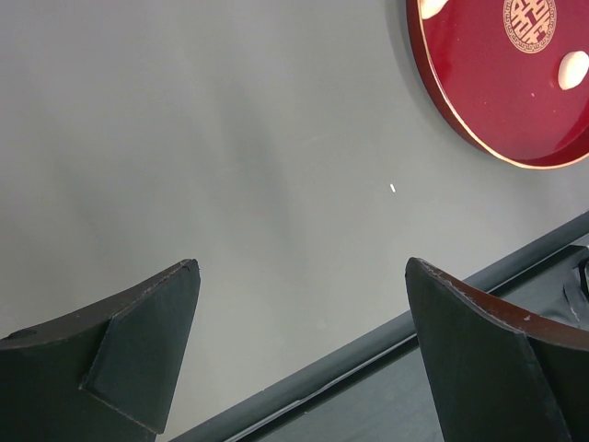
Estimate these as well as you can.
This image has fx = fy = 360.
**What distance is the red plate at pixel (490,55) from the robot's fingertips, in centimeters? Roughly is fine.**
About 32 centimeters

